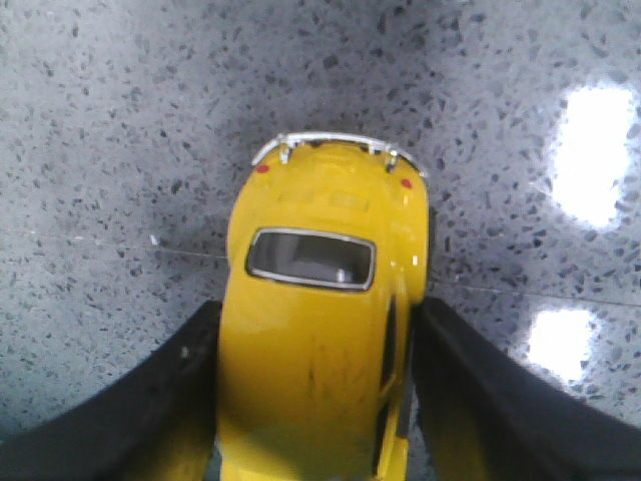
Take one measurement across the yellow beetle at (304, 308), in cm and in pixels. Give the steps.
True size ≈ 3.7 cm
Edge pixels: (224, 301), (408, 317)
Size in the image = √((408 − 224)² + (317 − 301)²) = 185 px
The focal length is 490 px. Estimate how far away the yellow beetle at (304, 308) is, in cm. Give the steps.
Distance from the camera = focal length × true size ÷ size in the image = 490 × 3.7 ÷ 185 = 9.8 cm
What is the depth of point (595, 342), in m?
0.115
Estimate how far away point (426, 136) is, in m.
0.114
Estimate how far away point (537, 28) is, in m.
0.104
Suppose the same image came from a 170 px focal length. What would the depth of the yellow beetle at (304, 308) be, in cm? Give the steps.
Distance from the camera = focal length × true size ÷ size in the image = 170 × 3.7 ÷ 185 = 3.4 cm
